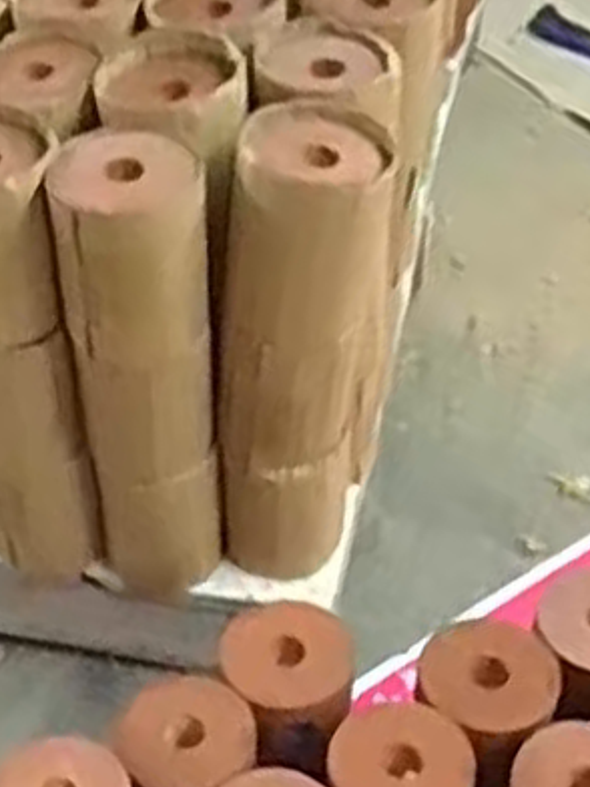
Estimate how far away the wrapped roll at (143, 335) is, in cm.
82.2
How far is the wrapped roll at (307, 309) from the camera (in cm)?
81.4
